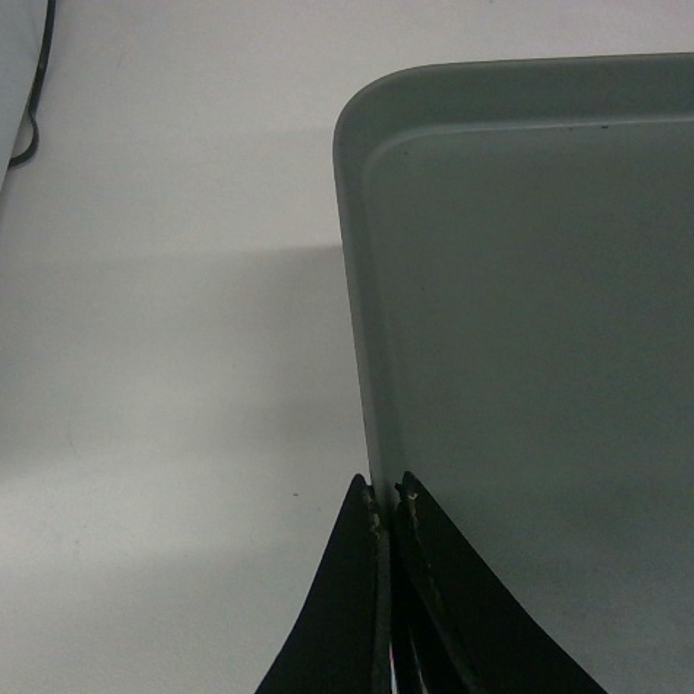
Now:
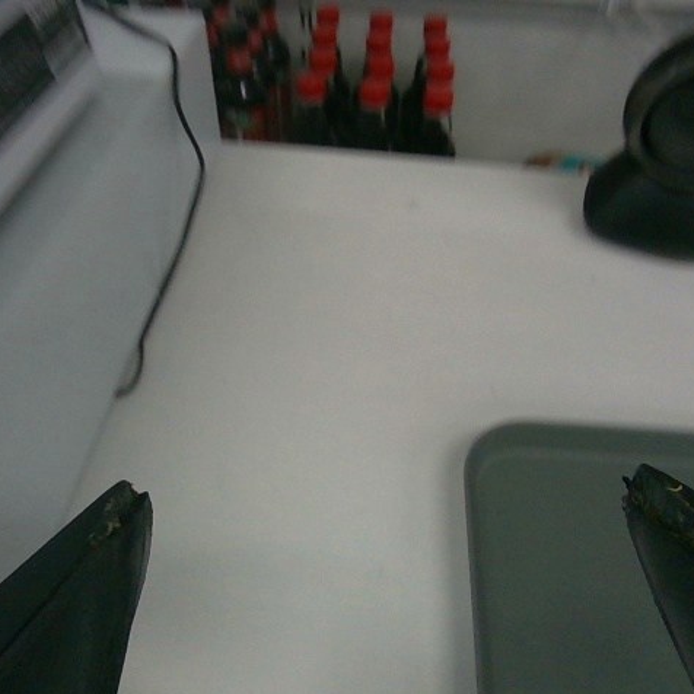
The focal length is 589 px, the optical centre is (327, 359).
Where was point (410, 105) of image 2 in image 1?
out of view
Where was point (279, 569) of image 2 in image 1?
[230, 276]
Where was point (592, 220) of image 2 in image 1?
out of view
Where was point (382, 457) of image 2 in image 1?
[311, 167]
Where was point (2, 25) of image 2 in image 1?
out of view
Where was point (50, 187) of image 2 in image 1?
out of view
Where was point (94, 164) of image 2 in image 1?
out of view
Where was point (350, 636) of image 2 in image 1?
[323, 309]
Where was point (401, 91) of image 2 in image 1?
out of view
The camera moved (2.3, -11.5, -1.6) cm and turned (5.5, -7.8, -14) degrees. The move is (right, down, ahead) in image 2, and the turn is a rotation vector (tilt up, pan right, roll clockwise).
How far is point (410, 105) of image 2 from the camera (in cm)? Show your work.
Same point in image 1: out of view, so can't triangulate
Depth ≈ 71.4 cm
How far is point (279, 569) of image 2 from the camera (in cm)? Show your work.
Same point in image 1: (230, 276)
Lens distortion: small
With the camera's turn undone = (230, 276) rotated by (-5.5, 7.8, 14) degrees = (326, 322)
Parallax in y = 322 - 569 = -247 px
Pixels from centre = 322 - 359 = -37 px
Depth = (focal length × move down - pixels from centre × move ahead) / parallax = (589 × (-11.5) - (-37) × (-1.6)) / (-247) = (-6773.5 - 59.2) / (-247) = -6832.7 / (-247) = 27.7 cm
